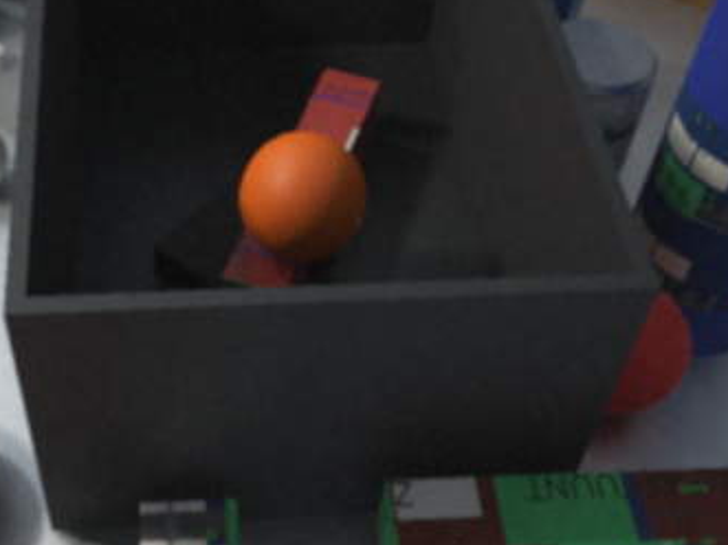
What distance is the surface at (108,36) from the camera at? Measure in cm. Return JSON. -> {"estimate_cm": 80.2}
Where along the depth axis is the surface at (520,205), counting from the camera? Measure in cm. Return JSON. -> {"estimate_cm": 64.1}
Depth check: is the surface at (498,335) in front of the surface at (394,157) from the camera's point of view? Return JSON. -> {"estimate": true}
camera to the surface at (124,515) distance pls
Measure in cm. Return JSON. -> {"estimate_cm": 56.5}
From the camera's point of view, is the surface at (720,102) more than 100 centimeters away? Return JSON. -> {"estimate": false}
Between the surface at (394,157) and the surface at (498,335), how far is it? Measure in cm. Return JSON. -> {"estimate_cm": 29.3}
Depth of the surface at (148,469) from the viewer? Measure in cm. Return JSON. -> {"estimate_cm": 53.7}
